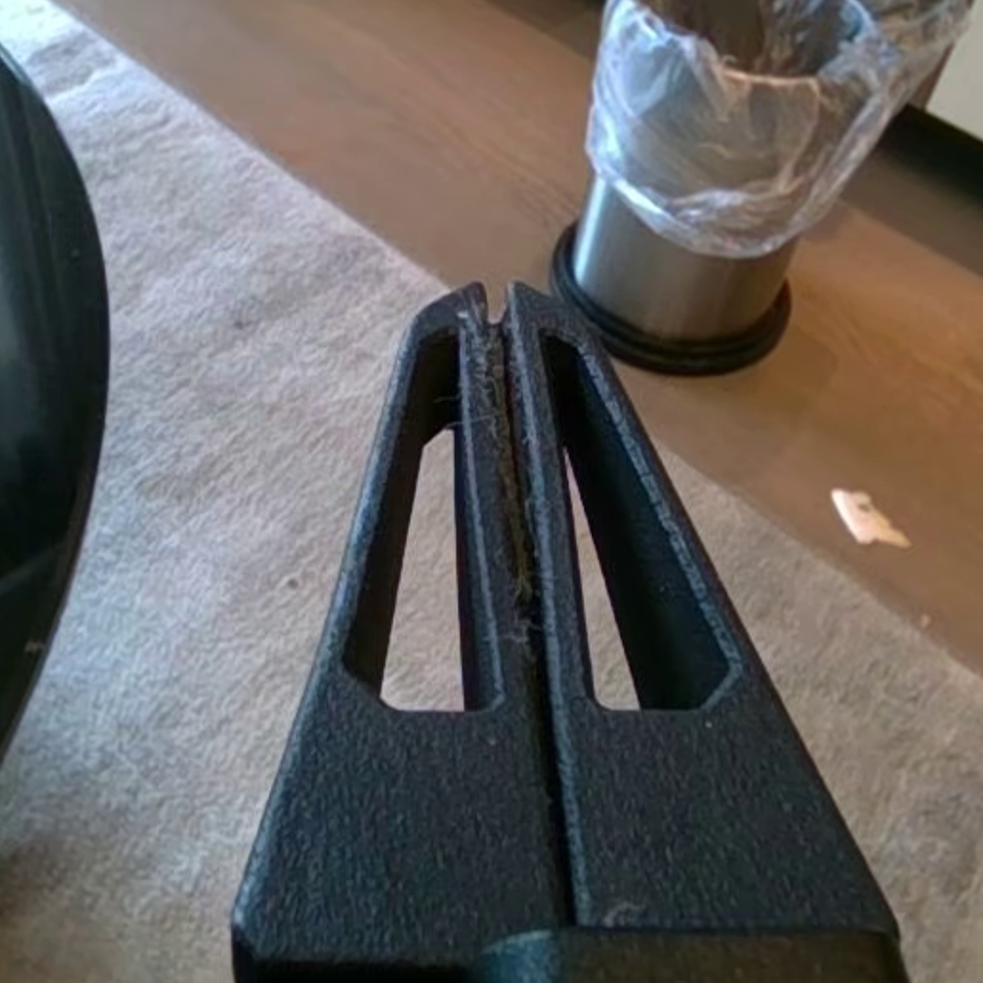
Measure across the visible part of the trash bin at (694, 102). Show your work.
True size ≈ 22.1 cm
Edge pixels: (600, 46), (841, 189)
Apparent size = √((841 − 600)² + (189 − 46)²) = 280 px
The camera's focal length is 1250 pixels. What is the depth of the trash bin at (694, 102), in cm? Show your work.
Depth = focal length × true size / apparent size = 1250 × 22.1 / 280 = 98.7 cm
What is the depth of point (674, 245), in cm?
107.0
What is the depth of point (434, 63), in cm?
146.9
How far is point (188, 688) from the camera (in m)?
0.892
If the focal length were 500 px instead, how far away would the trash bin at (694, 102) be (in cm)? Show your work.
Depth = focal length × true size / apparent size = 500 × 22.1 / 280 = 39.5 cm
